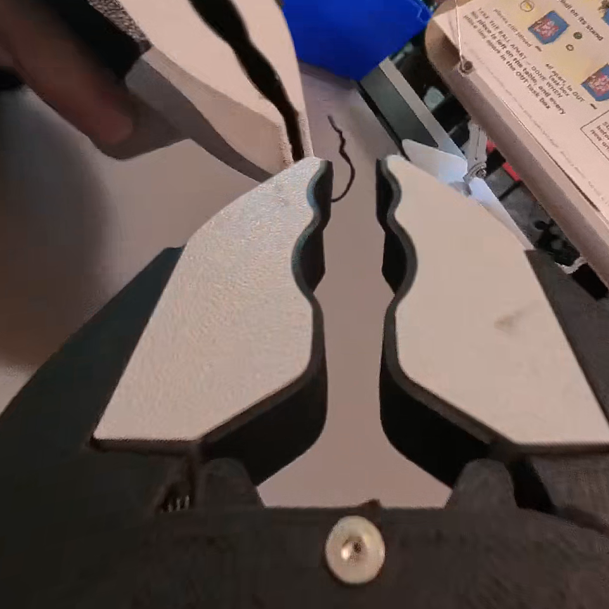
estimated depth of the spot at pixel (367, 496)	225mm
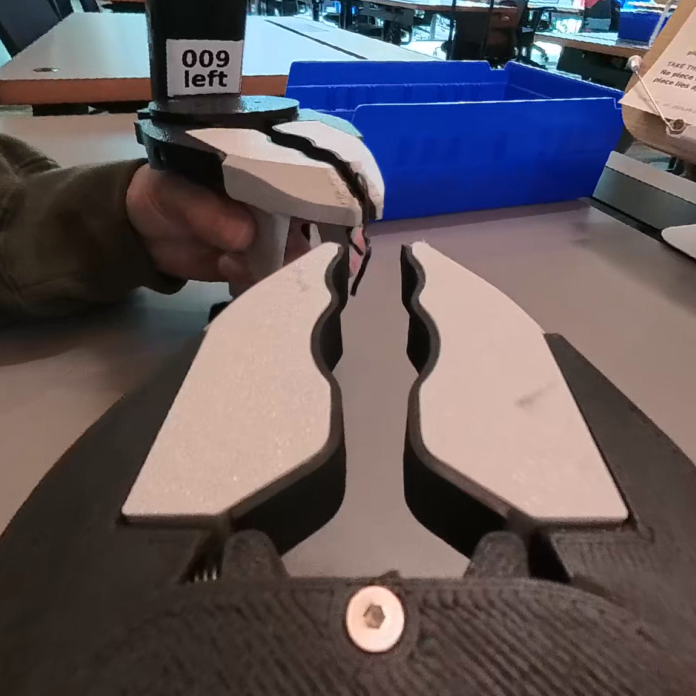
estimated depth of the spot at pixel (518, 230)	414mm
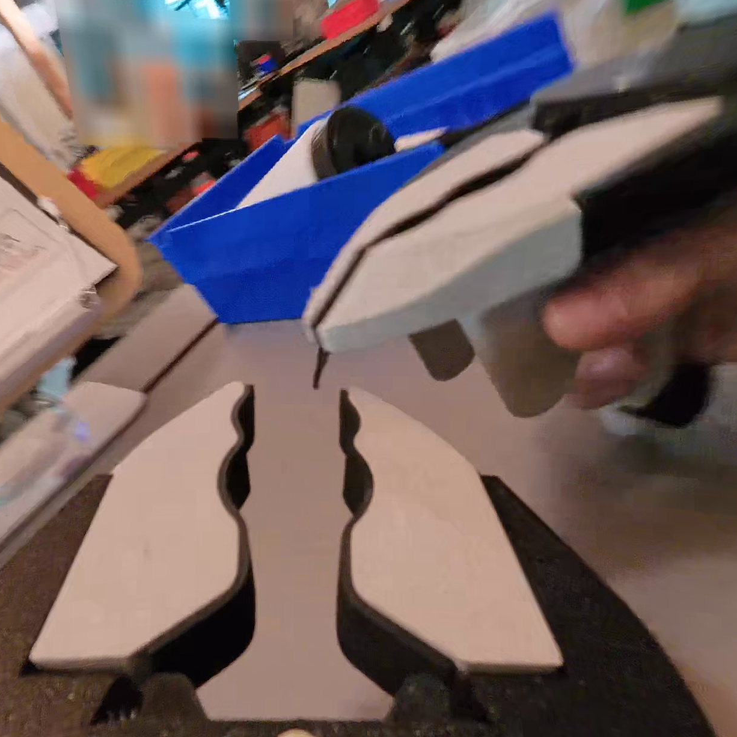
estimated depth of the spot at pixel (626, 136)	123mm
